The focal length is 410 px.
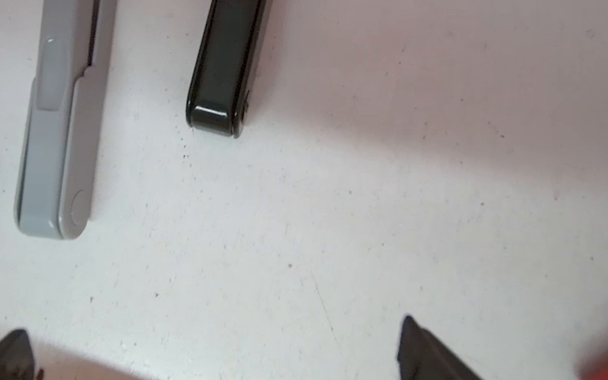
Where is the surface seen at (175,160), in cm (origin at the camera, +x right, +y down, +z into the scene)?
(-7.0, -1.5, 21.5)

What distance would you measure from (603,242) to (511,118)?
0.215 ft

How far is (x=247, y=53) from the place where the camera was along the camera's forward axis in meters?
0.187

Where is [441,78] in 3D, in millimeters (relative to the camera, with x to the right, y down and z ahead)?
(69, -55, 222)

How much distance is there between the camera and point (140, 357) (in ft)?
0.706

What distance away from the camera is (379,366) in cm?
22.2

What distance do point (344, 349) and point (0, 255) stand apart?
19.0 centimetres

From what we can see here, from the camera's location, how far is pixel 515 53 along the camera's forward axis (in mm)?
225

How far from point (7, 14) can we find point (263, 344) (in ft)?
0.750

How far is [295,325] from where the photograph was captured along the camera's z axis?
8.65 inches

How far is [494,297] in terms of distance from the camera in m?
0.225

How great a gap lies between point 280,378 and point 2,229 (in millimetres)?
168

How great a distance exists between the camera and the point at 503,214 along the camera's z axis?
0.225 meters

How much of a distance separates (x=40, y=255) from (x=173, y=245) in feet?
0.247

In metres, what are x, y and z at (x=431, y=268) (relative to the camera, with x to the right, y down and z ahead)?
(0.059, 0.034, 0.223)

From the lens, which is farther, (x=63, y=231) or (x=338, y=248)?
(x=338, y=248)

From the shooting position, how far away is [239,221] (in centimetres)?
21.7

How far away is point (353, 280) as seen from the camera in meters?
0.221

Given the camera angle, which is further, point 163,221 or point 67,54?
point 163,221

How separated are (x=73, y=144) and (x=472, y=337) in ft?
0.695

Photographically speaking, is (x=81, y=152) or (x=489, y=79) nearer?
(x=81, y=152)
